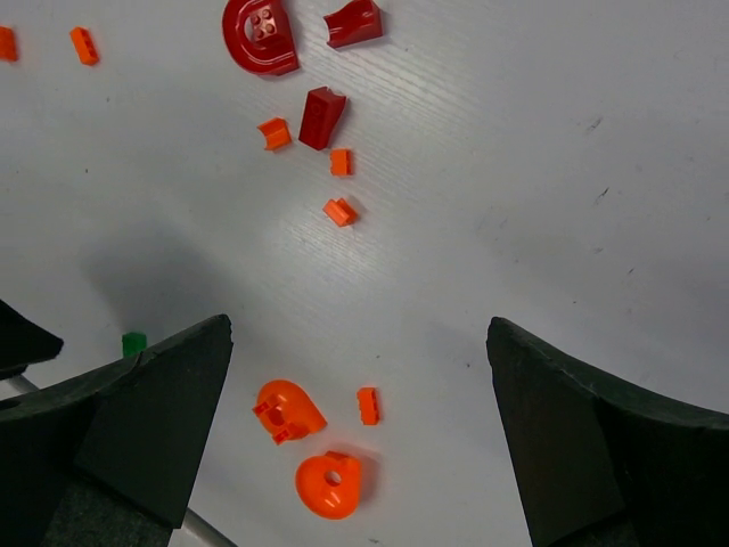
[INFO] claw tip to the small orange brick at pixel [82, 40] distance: 325mm
